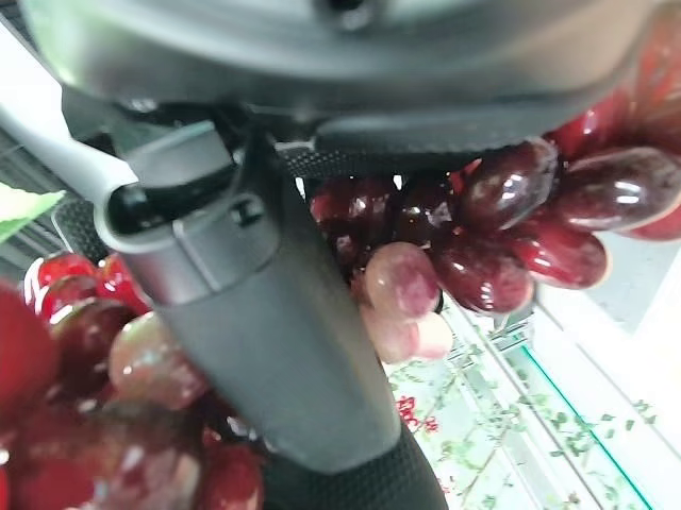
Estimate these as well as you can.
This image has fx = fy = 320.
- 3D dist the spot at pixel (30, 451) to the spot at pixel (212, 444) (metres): 0.033
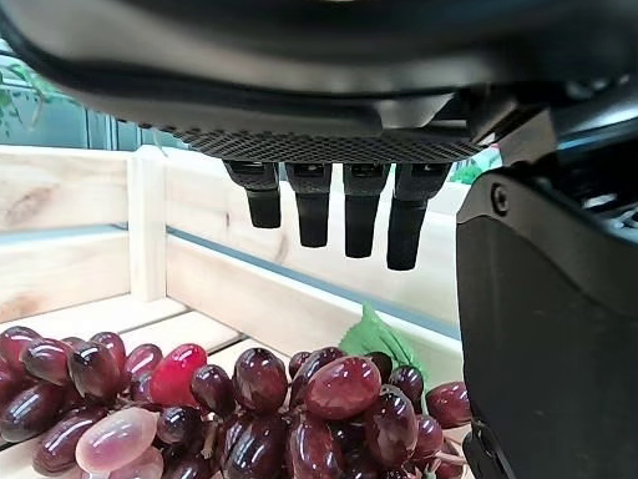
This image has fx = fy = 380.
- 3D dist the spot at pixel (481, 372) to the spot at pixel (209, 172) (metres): 0.309
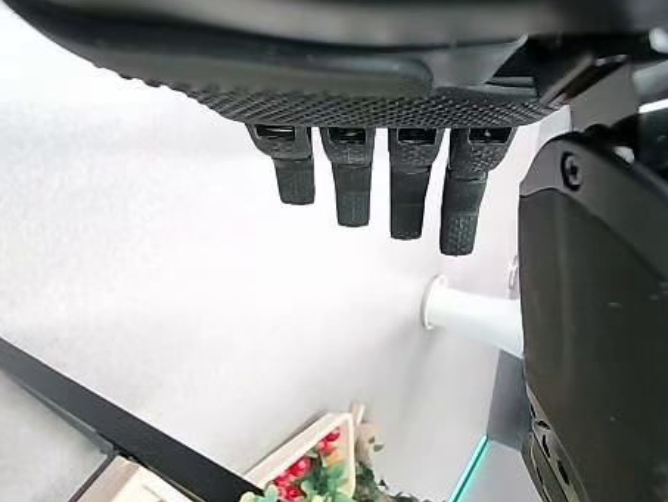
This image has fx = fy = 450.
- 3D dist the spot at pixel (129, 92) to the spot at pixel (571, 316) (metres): 0.736
